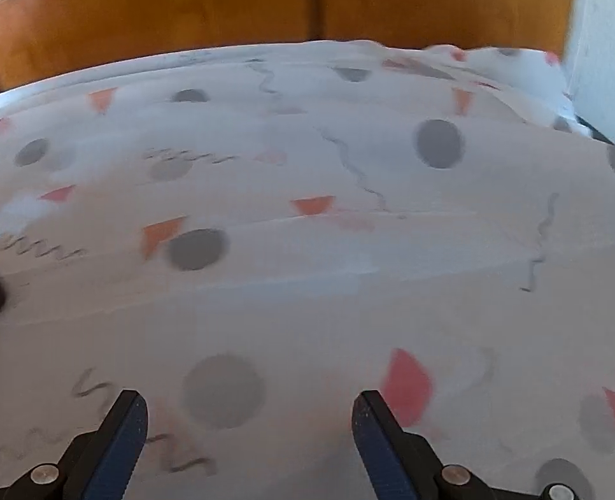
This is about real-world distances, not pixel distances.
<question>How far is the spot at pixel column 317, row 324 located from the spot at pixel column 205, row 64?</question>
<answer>Approx. 32.8 centimeters.</answer>
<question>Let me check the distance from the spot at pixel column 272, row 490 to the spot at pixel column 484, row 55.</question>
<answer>Approx. 42.5 centimeters.</answer>
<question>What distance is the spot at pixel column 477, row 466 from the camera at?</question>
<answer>Approx. 11.5 centimeters.</answer>
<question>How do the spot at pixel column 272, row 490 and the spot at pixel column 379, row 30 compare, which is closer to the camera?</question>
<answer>The spot at pixel column 272, row 490.</answer>
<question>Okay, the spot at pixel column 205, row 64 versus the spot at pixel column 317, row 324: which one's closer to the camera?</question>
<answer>The spot at pixel column 317, row 324.</answer>
